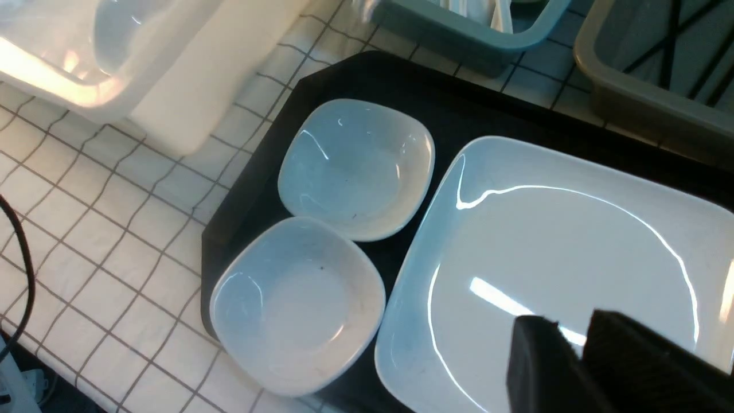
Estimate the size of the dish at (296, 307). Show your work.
Real size ~ 12.7 cm
Opposite edges: (243, 368), (353, 244)
Size in pixels = sqrt((353 - 243)**2 + (368 - 244)**2) = 166 px
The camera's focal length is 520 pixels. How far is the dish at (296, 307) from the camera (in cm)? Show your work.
Depth = focal length * real size / size in pixels = 520 * 12.7 / 166 = 39.8 cm
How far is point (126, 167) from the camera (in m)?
0.50
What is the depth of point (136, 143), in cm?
50.5
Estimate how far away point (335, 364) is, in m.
0.39
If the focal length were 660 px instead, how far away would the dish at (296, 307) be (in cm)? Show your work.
Depth = focal length * real size / size in pixels = 660 * 12.7 / 166 = 50.5 cm
